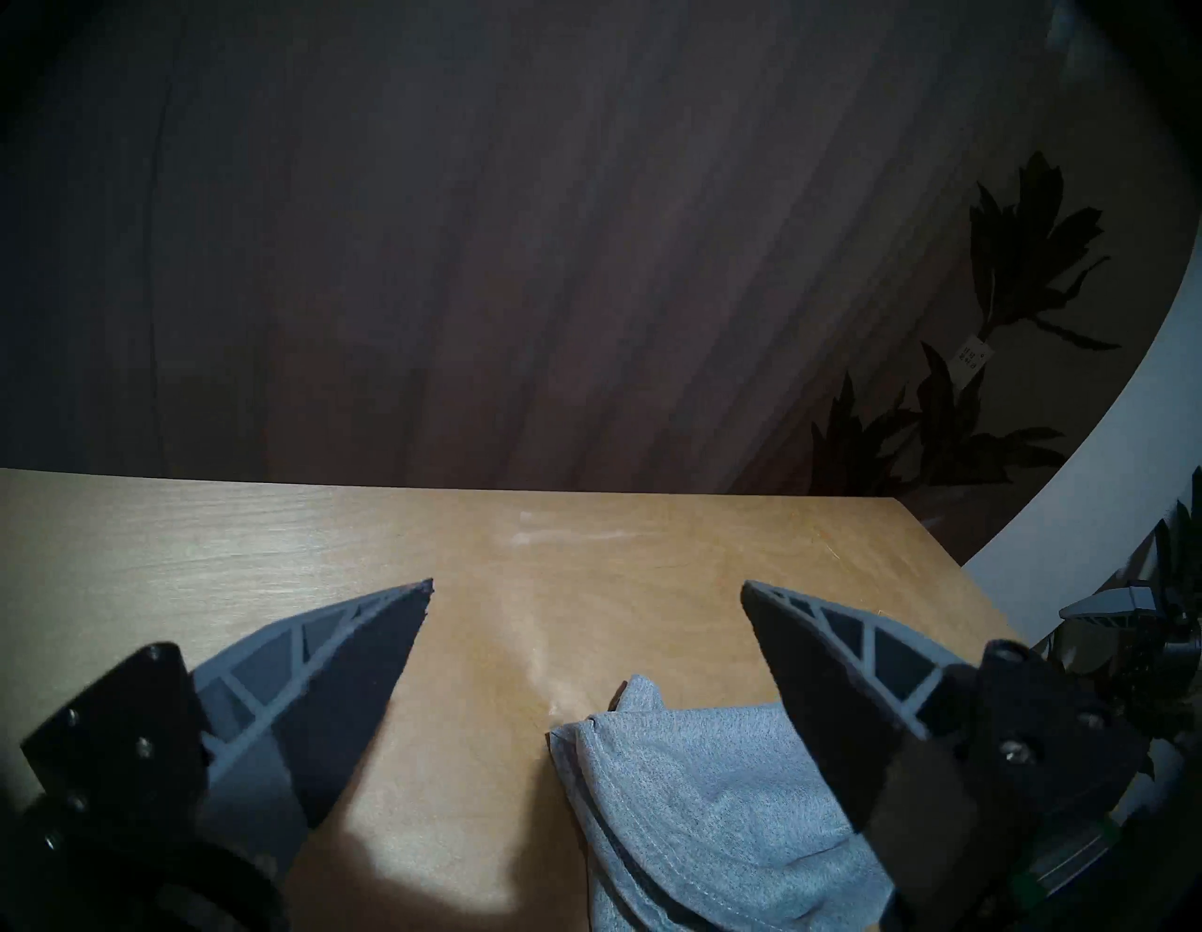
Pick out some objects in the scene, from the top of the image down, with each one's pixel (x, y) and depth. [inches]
1. dark curtain: [616, 245]; 31.6 in
2. green leafy plant: [953, 453]; 44.4 in
3. green leafy plant: [849, 460]; 51.3 in
4. gray folded cloth: [725, 819]; 7.5 in

